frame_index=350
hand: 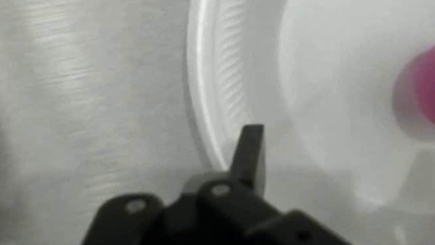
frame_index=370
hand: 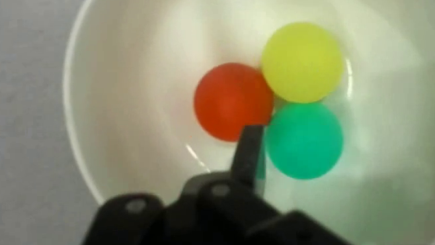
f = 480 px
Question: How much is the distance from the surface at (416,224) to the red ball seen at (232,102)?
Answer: About 10.2 cm apart.

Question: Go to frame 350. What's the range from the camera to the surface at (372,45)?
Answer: Around 20.1 cm.

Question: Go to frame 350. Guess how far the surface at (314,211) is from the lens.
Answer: It's roughly 21.1 cm from the lens.

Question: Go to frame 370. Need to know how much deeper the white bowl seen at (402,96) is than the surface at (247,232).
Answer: 14.0 cm more distance.

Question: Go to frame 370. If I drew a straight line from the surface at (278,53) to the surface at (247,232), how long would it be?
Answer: About 14.0 cm, straight-line.

